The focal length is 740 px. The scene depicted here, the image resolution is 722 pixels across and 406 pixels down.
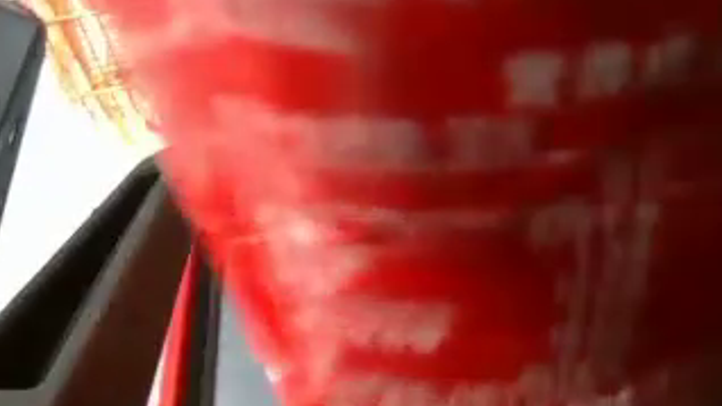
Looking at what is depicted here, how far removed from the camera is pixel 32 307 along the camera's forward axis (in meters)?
0.090

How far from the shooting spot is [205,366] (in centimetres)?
19.8

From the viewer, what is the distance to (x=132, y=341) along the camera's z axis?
9.7 centimetres

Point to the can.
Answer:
(559, 191)

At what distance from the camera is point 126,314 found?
95 mm
